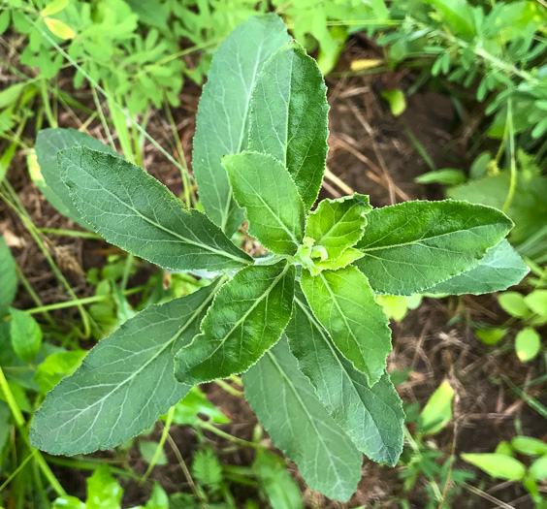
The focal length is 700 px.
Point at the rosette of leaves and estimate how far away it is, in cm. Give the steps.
Location: (271, 294)
Edges: (278, 18), (309, 484)
Size in the image = √((309 - 278)² + (484 - 18)²) = 467 px
True size ≈ 18.5 cm
Distance from the camera = focal length · true size / size in the image = 700 · 18.5 / 467 = 27.7 cm
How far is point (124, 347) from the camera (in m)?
0.299
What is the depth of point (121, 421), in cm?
29.6
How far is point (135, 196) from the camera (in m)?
0.278
